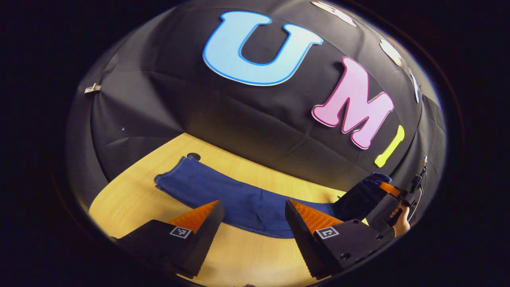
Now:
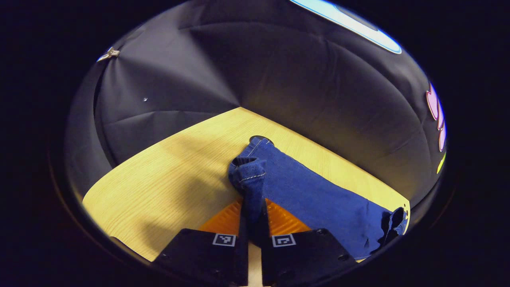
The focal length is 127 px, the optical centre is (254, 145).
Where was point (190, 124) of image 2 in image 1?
[153, 145]
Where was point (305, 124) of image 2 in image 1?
[222, 142]
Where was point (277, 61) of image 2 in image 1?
[199, 106]
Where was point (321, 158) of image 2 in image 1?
[231, 163]
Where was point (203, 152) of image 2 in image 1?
[162, 163]
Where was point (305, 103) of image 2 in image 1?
[218, 129]
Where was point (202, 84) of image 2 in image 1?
[159, 118]
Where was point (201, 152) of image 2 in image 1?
[161, 163]
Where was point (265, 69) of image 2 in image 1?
[193, 110]
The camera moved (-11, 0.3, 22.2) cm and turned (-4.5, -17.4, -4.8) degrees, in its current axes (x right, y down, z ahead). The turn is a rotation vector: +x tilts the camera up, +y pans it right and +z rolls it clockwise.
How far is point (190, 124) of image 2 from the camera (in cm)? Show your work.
Match in image 1: (153, 145)
Lens distortion: too large to triangulate
Depth by eye ≈ 37.9 cm
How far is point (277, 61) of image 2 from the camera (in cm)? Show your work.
Match in image 1: (199, 106)
Lens distortion: too large to triangulate
Depth by eye ≈ 22.8 cm
